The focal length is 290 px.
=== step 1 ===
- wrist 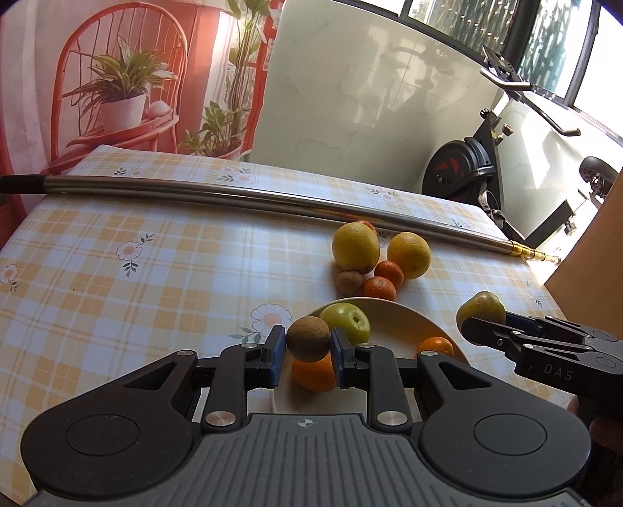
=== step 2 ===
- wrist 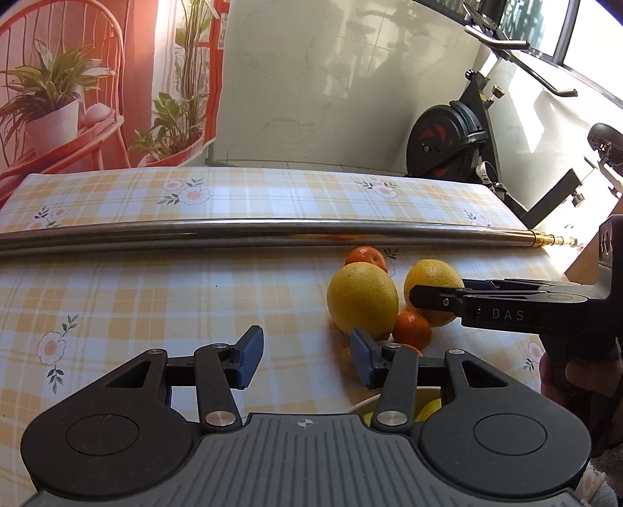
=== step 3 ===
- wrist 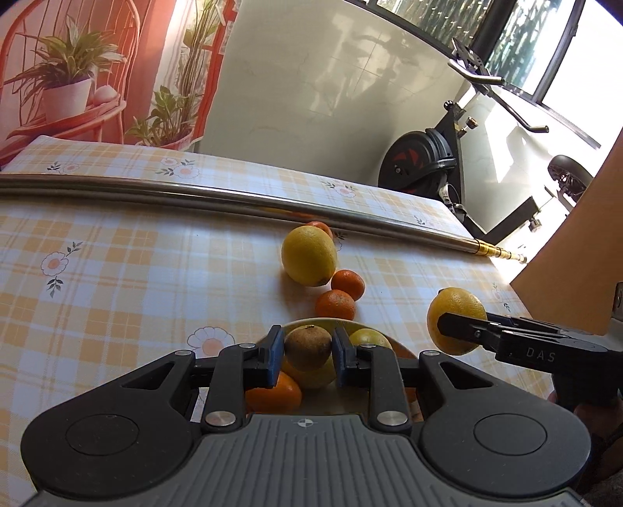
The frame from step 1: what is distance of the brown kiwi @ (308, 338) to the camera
about 14.3 cm
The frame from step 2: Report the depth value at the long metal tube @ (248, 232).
about 26.3 cm
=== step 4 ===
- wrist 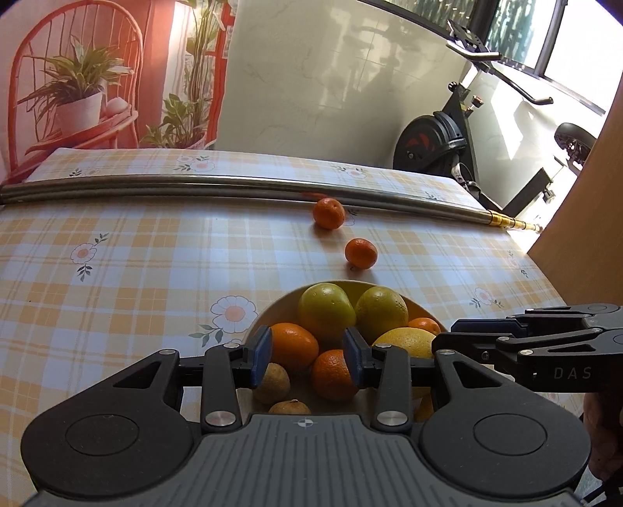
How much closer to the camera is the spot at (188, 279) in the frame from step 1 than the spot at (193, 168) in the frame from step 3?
11.6 cm
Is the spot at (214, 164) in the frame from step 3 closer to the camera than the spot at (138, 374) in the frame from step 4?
nope
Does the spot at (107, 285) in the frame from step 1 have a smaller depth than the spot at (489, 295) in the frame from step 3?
yep
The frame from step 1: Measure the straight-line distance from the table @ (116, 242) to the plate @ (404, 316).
about 32.8 cm
